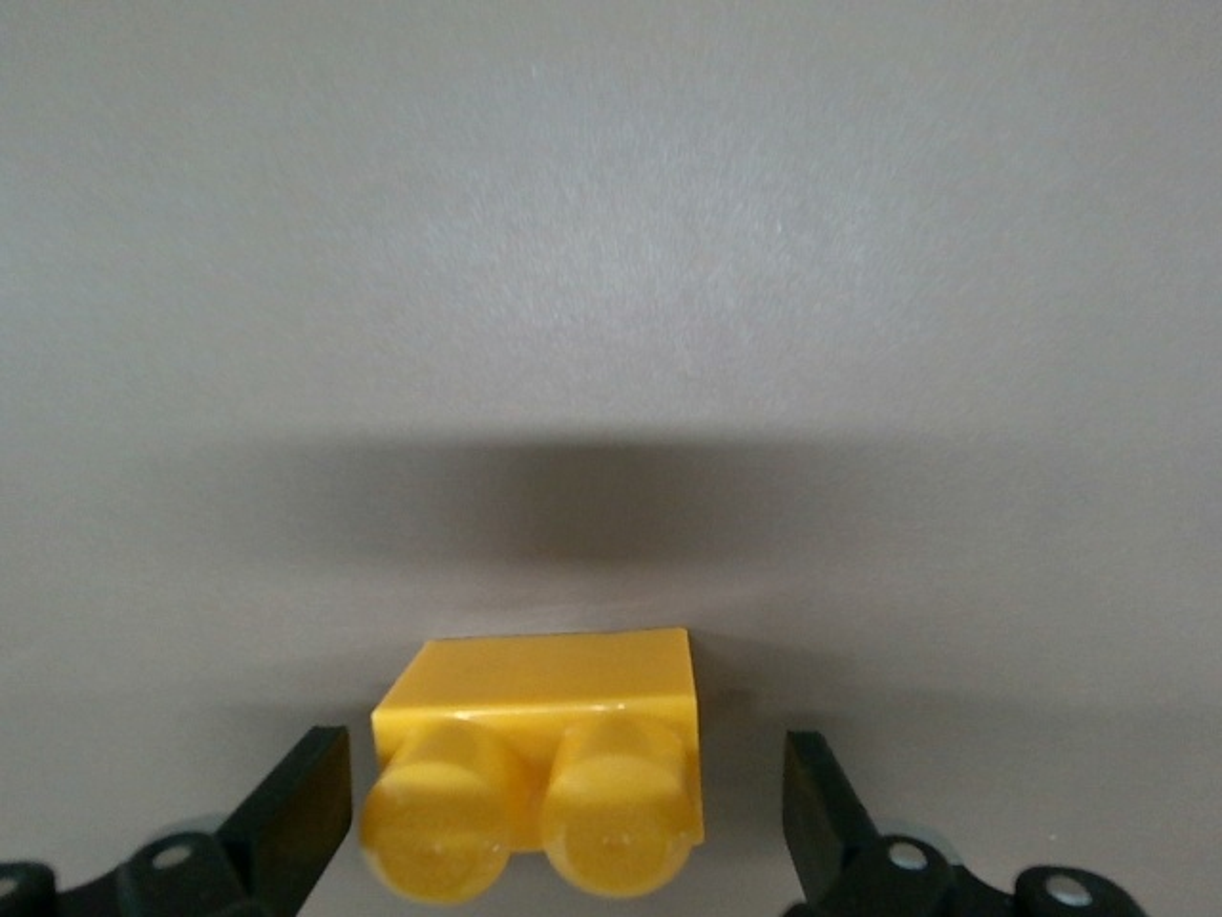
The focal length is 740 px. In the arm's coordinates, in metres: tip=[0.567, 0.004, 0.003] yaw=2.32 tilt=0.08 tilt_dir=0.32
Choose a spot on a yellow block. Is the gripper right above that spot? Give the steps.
Yellow block: at (535, 765)
Going straight down, the gripper lands at: (570, 746)
Gap right in the picture ≈ -0.005 m
Gap up in the picture ≈ 0.009 m (measured parallel to the ground, though from here the point appears below the landing spot)
Picture right, in the arm's axes = (cos(yaw), sin(yaw)) = (cos(2.32), sin(2.32)) = (-0.681, 0.732)
Picture up, in the arm's axes = (-sin(yaw), cos(yaw)) = (-0.732, -0.681)
Move = gap right × picture right + gap up × picture up = -0.005 × (-0.681, 0.732) + 0.009 × (-0.732, -0.681) = (-0.003, -0.010) m
New position = tip + move = (0.567, 0.004) + (-0.003, -0.010) = (0.564, -0.006) m
Distance to move = √((-0.003)² + (-0.010)²) = 0.010 m
Lined up (within 0.02 m)? 0.010 < 0.02, so yes
